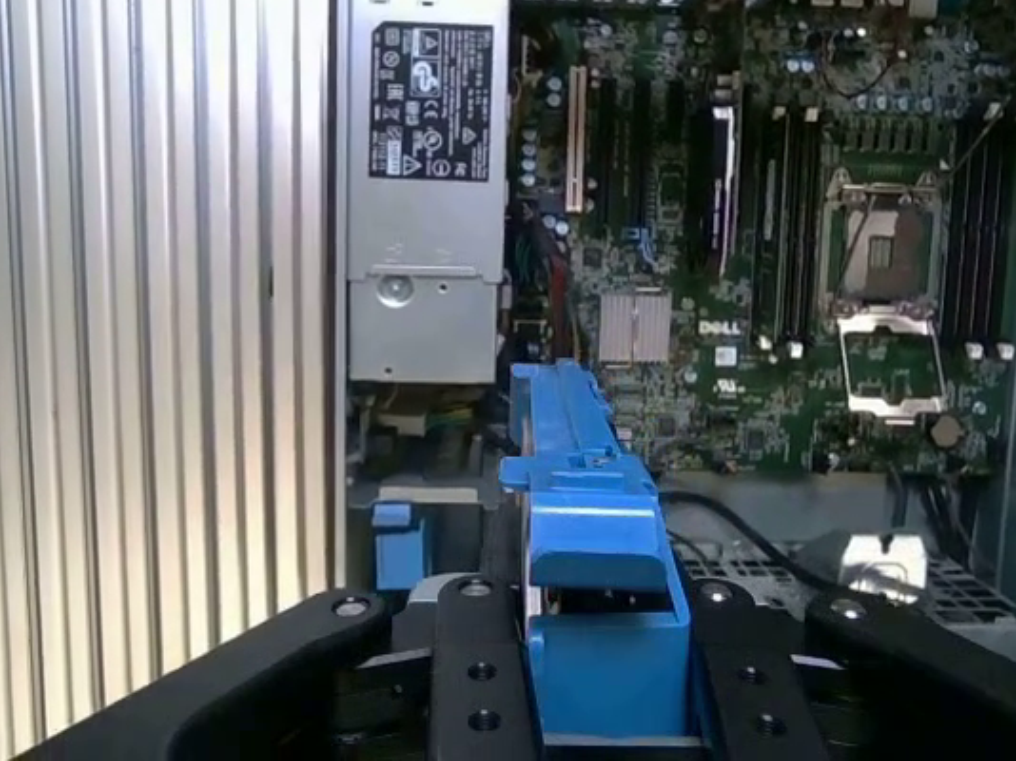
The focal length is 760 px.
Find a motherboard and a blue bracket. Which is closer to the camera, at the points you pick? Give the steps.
Motherboard: at (769, 198), depth ≈ 46.4 cm
Blue bracket: at (609, 674), depth ≈ 10.4 cm
Comparison: 10.4 < 46.4
Closer: blue bracket
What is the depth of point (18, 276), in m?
0.50
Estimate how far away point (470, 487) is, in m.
0.35
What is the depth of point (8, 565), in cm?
51.4
